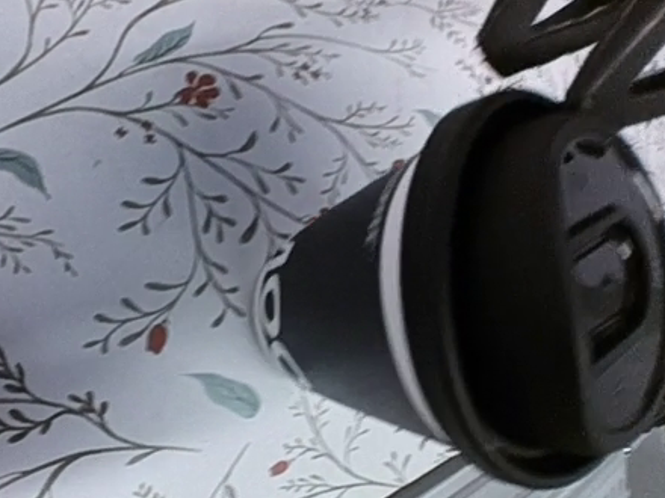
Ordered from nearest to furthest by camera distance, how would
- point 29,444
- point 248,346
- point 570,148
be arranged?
point 570,148 → point 29,444 → point 248,346

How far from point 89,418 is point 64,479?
0.02m

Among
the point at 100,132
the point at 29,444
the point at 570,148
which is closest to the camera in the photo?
the point at 570,148

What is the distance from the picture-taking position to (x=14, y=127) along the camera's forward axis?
14.5cm

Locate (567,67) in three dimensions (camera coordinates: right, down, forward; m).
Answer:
(0.159, -0.122, 0.308)

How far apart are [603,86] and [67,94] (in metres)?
0.16

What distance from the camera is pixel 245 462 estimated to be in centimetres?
17.9

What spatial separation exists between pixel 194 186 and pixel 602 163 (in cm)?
13.2

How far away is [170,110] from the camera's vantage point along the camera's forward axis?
17.4 centimetres

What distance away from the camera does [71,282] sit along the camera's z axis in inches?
6.02

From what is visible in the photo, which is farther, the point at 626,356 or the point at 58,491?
the point at 58,491

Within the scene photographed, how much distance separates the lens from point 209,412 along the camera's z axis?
6.84 inches

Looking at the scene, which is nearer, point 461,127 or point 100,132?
point 461,127

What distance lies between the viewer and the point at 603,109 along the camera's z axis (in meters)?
0.11

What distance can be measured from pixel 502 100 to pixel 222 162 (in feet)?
0.36

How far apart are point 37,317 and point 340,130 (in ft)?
0.45

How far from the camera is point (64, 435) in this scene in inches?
5.78

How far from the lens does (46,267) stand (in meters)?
0.15

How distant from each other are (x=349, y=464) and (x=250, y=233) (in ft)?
0.34

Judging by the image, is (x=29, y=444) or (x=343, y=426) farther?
(x=343, y=426)

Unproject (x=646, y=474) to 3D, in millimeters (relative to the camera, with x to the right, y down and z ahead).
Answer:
(264, 181, 345)

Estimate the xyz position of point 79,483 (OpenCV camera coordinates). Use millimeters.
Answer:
(-85, 80, 147)

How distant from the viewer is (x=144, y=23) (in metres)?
0.17
